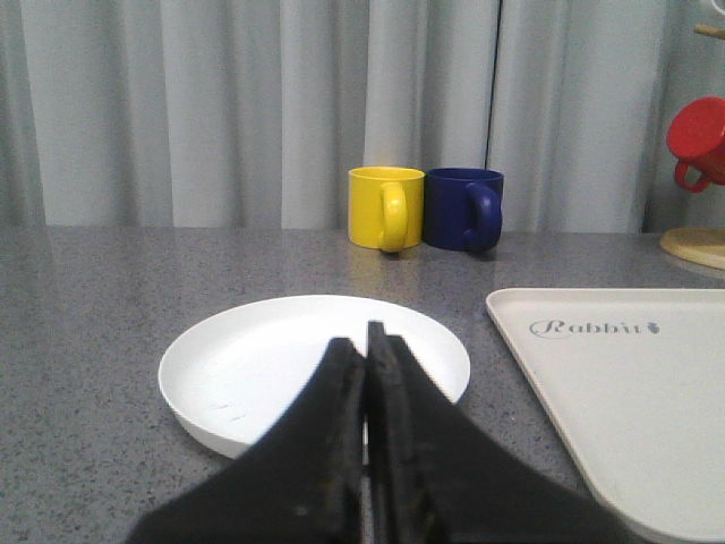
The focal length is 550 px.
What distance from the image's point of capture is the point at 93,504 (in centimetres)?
24.7

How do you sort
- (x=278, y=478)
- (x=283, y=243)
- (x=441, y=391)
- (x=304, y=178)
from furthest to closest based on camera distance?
(x=304, y=178), (x=283, y=243), (x=441, y=391), (x=278, y=478)

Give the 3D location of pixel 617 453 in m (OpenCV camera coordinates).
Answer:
(0.129, 0.105, 0.283)

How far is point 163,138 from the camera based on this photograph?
0.683m

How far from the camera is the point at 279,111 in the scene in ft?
2.242

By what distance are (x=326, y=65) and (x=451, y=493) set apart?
0.646 m

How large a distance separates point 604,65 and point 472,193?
0.233 m

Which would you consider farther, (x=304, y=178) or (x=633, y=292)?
(x=304, y=178)

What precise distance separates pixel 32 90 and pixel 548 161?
622 millimetres

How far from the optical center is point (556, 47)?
659mm

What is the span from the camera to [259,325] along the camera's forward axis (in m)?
0.412

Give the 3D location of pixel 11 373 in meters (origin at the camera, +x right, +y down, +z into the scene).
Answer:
(-0.222, 0.080, 0.354)

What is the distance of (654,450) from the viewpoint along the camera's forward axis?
28.4 cm

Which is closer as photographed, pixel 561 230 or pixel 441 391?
pixel 441 391

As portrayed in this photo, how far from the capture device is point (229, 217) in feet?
2.340

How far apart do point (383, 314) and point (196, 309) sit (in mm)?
155

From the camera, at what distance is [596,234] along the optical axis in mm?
695

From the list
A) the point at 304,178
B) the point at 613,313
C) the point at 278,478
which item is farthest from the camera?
the point at 304,178

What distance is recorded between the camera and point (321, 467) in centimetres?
7.0

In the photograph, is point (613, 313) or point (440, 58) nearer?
point (613, 313)

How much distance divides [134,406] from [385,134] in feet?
1.482

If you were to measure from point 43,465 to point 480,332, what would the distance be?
0.288m

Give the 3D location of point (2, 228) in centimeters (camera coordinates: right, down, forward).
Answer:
(-44.3, -2.3, 68.8)
